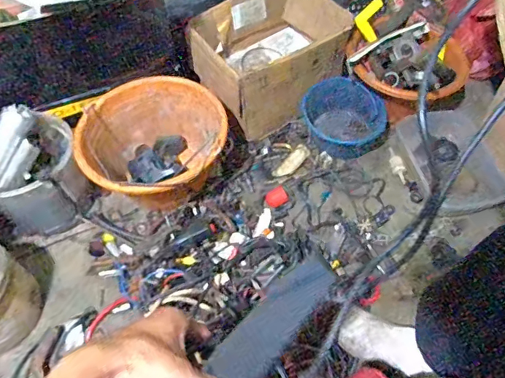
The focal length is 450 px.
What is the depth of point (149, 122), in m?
0.78
